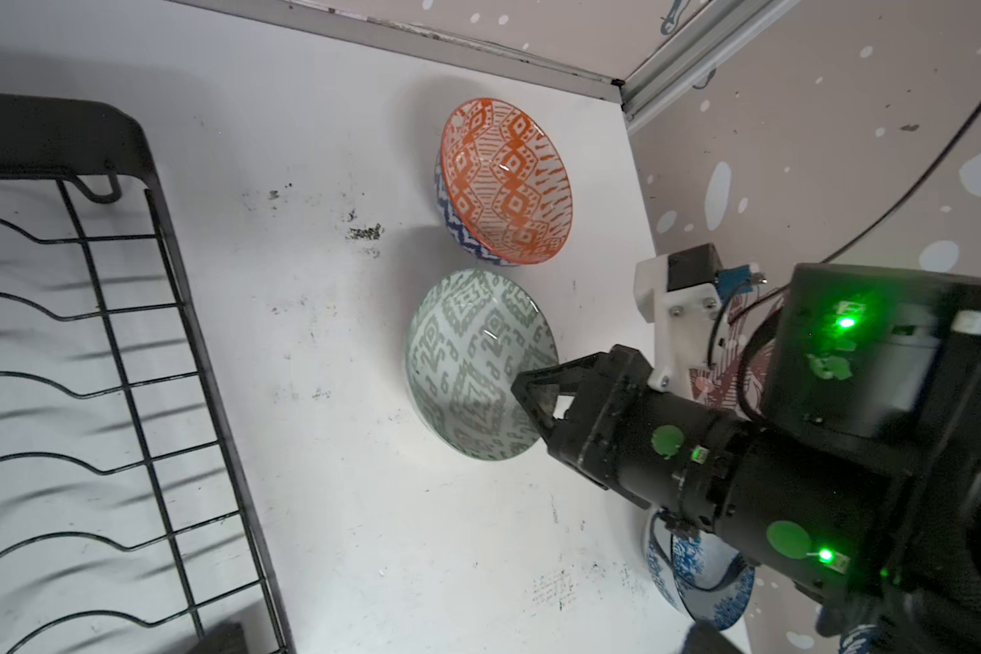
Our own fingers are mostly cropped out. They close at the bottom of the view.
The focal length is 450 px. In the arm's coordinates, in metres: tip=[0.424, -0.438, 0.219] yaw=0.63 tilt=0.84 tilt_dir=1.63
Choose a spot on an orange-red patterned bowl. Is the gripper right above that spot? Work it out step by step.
Orange-red patterned bowl: pixel (504, 196)
Where the gripper would land: (279, 548)
Gap right in the image ~ 0.154 m
Gap up in the image ~ 0.255 m
Image right, in the arm's axes = (cos(yaw), sin(yaw)) = (cos(0.63), sin(0.63)) = (0.808, 0.589)
Image up, in the arm's axes = (-sin(yaw), cos(yaw)) = (-0.589, 0.808)
Move = gap right * image right + gap up * image up = 0.154 * (0.808, 0.589) + 0.255 * (-0.589, 0.808) = (-0.026, 0.297) m
Target = tip + move = (0.424, -0.438) + (-0.026, 0.297) = (0.398, -0.141) m
Distance to move = sqrt((-0.026)**2 + 0.297**2) = 0.298 m
Lined up (within 0.02 m)? 0.298 >= 0.02, so no
